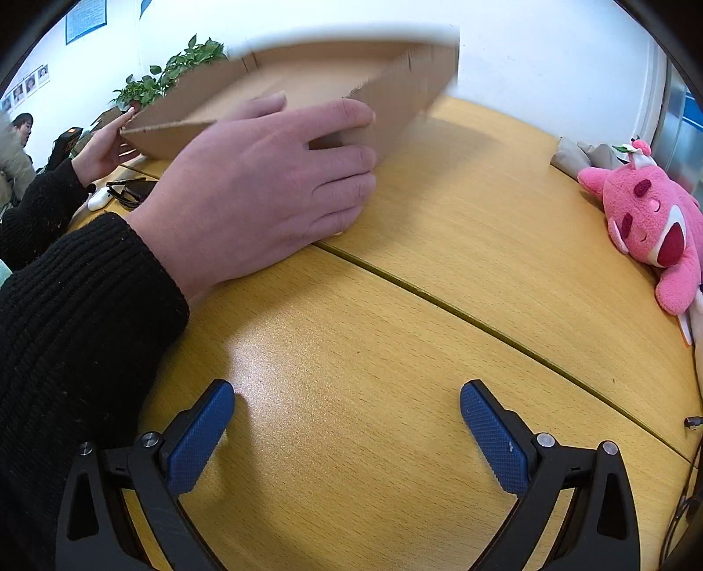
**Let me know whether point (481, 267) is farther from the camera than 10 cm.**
yes

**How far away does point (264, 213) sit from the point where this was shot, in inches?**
about 5.0 in

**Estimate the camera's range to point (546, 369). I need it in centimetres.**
about 11.2 cm

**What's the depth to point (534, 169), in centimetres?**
about 27.1 cm

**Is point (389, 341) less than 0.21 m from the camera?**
yes

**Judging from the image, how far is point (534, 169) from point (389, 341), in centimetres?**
about 34.1 cm

